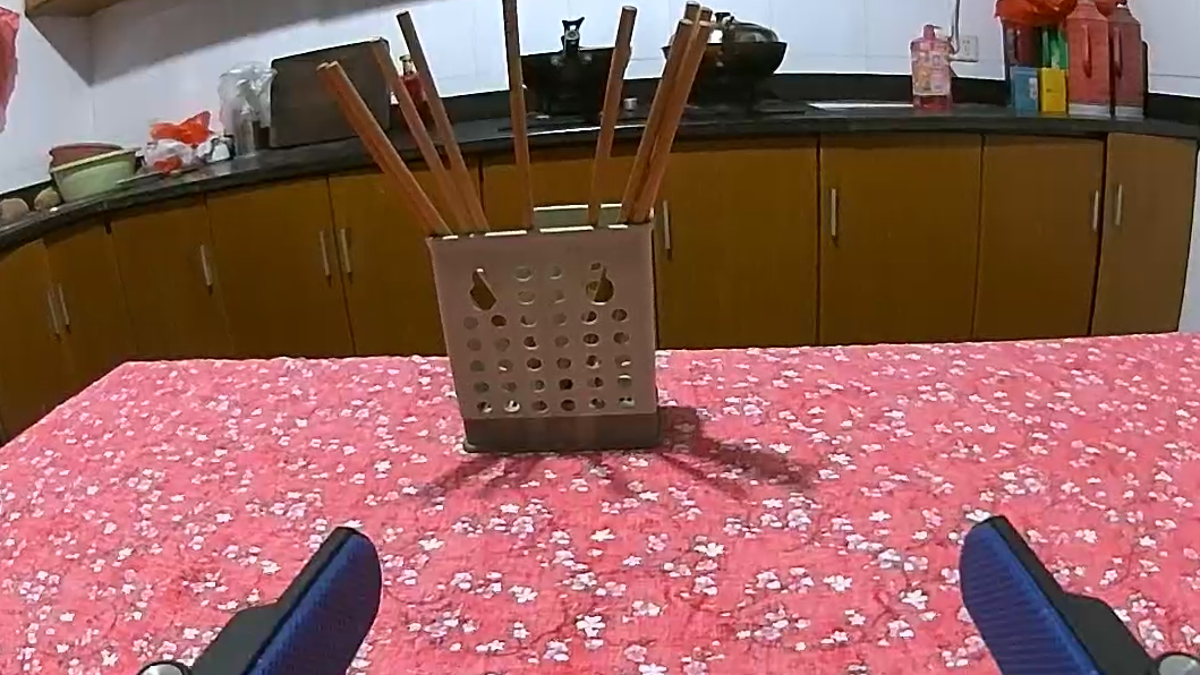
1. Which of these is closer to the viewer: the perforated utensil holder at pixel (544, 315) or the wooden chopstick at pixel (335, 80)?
The wooden chopstick.
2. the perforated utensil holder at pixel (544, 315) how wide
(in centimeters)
12.8 cm.
